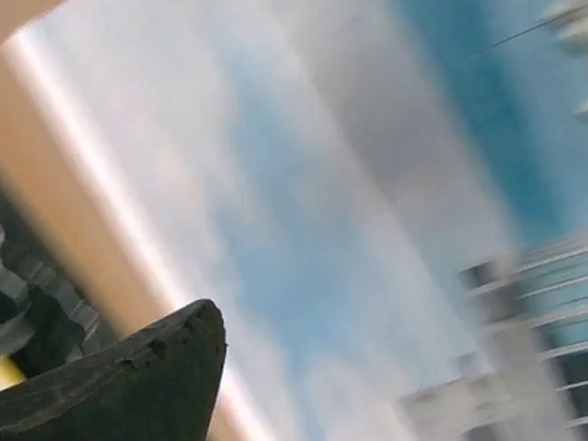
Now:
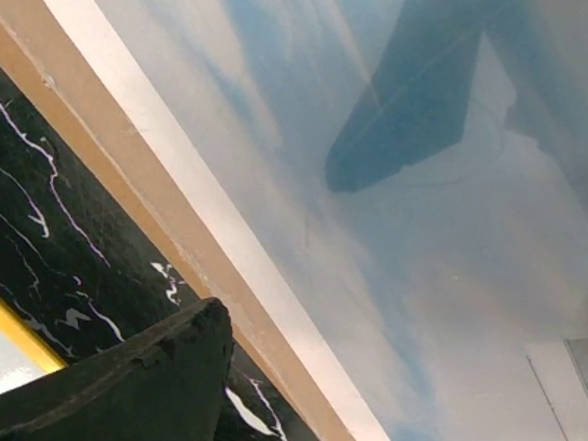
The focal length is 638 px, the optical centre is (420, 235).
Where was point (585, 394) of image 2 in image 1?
[412, 430]
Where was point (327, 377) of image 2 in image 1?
[260, 440]
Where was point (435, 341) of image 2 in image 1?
[326, 406]
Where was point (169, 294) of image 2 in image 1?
hidden
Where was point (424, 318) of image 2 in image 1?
[319, 391]
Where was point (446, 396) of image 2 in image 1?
out of view
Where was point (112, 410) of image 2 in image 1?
on the gripper
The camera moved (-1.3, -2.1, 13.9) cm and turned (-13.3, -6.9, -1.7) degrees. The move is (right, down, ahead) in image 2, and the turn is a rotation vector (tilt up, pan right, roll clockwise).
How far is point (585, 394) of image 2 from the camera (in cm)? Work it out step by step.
Match in image 1: (412, 430)
Lens distortion: small
With the camera's turn undone = (412, 430) rotated by (13.3, 6.9, 1.7) degrees = (485, 277)
Parallax in y = 277 − 394 = -117 px
Pixels from centre = 277 − 235 = 42 px
Depth = (focal length × move down − pixels from centre × move ahead) / parallax = (638 × (-2.1) − 42 × 13.9) / (-117) = (-1339.8 − 583.8) / (-117) = -1923.6 / (-117) = 16.4 cm
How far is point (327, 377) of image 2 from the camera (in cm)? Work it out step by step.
Match in image 1: (260, 440)
Lens distortion: small
With the camera's turn undone = (260, 440) rotated by (13.3, 6.9, 1.7) degrees = (342, 279)
Parallax in y = 279 − 377 = -98 px
Pixels from centre = 279 − 235 = 44 px
Depth = (focal length × move down − pixels from centre × move ahead) / parallax = (638 × (-2.1) − 44 × 13.9) / (-98) = (-1339.8 − 611.6) / (-98) = -1951.4 / (-98) = 19.9 cm
